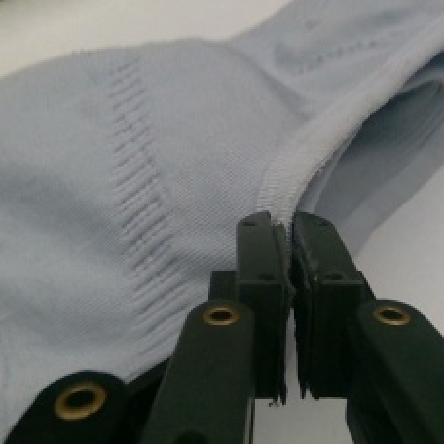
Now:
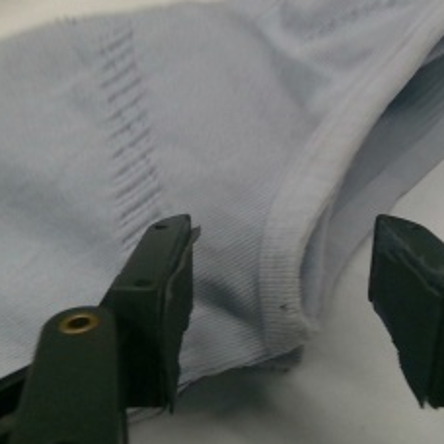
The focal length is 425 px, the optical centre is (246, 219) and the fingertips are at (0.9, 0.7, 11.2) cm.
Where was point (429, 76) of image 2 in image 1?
[406, 118]
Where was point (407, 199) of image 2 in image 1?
[381, 230]
